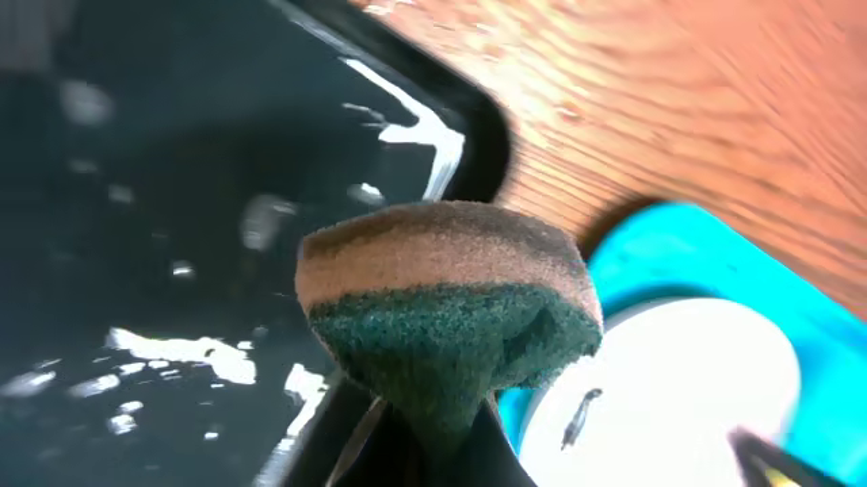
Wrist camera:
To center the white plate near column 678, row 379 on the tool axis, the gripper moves 15 cm to the right and 12 cm down.
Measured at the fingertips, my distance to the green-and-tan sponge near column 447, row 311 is 3 cm.
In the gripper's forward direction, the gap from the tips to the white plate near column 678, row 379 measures 14 cm.
